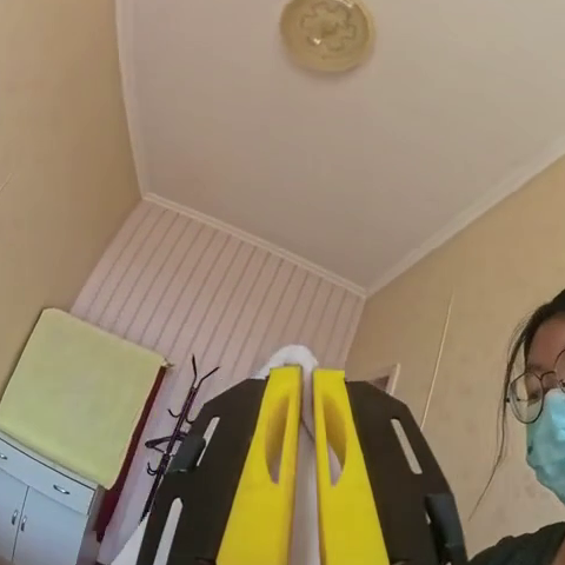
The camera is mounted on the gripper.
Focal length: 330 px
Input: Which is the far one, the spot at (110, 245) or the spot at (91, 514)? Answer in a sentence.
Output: Of the pair the spot at (110, 245) and the spot at (91, 514), the one farther out is the spot at (110, 245).
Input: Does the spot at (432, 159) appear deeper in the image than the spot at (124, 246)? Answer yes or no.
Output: No
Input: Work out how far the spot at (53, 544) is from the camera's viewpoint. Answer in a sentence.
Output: The distance between the lens and the spot at (53, 544) is 1.43 m.
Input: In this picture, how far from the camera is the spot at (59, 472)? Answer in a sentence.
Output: From where the picture was taken, the spot at (59, 472) is about 1.68 m away.
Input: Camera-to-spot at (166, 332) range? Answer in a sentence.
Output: The camera's distance to the spot at (166, 332) comes out to 2.75 m.
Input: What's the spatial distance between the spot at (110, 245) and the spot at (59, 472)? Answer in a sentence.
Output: The distance separating the spot at (110, 245) and the spot at (59, 472) is roughly 2.03 m.
